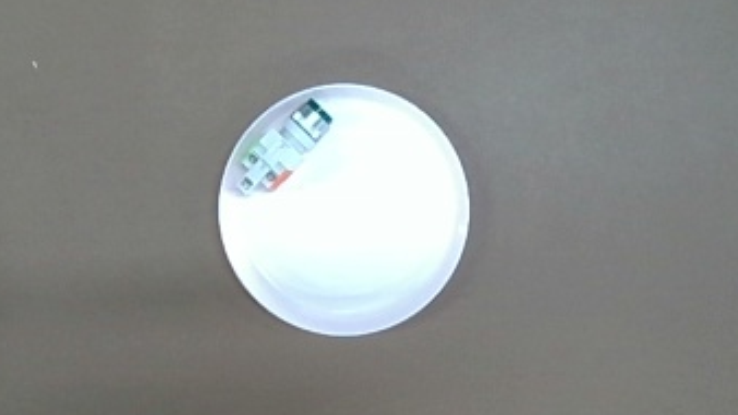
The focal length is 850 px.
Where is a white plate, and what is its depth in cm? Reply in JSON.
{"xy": [383, 263], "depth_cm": 64.0}
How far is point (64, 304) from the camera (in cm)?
65.8
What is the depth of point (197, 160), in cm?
63.8
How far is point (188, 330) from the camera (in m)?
0.656
